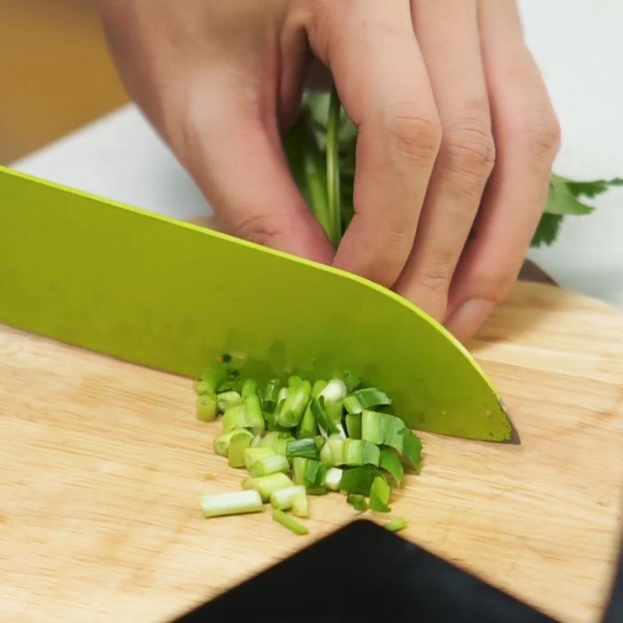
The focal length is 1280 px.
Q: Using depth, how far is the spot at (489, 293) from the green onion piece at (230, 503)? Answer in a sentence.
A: A string stretched from the spot at (489, 293) to the green onion piece at (230, 503) would measure 10.7cm.
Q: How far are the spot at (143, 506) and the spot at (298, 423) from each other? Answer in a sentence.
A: Measured point to point, the spot at (143, 506) and the spot at (298, 423) are 4.9cm apart.
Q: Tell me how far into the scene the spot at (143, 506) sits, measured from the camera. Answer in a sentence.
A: Along the camera's viewing axis, the spot at (143, 506) is 34.2cm out.
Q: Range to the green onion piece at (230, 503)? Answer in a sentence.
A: The distance between the lens and the green onion piece at (230, 503) is 34.0cm.
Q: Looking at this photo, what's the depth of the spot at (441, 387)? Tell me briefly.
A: Measured from the camera, the spot at (441, 387) is 36.0cm away.
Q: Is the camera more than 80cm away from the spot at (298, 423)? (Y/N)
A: N.
